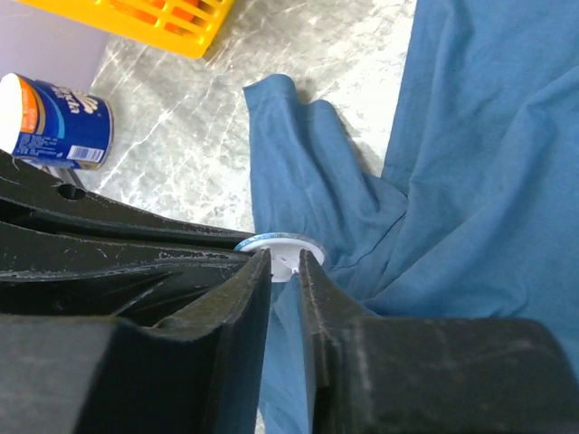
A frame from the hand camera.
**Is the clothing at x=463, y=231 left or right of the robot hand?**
Right

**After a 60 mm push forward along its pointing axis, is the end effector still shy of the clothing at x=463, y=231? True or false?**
False

